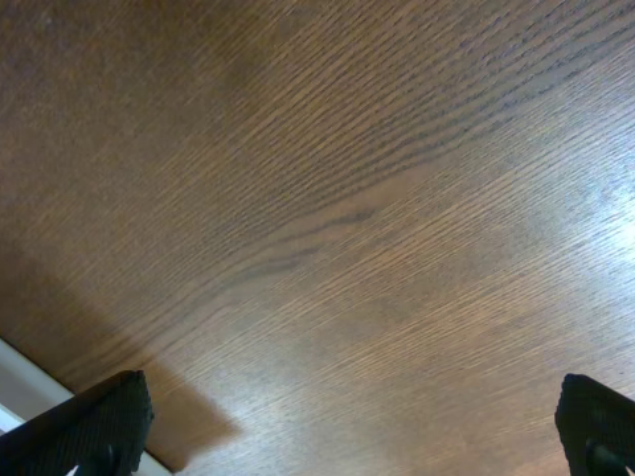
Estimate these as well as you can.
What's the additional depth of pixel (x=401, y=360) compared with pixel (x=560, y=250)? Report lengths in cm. 5.0 cm
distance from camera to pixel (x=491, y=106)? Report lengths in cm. 18.2 cm
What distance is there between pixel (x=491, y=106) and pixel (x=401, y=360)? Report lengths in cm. 15.6 cm
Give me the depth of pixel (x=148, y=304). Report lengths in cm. 26.6 cm
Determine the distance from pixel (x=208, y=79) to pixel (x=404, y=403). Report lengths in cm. 22.4 cm
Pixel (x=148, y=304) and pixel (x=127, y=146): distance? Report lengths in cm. 9.9 cm
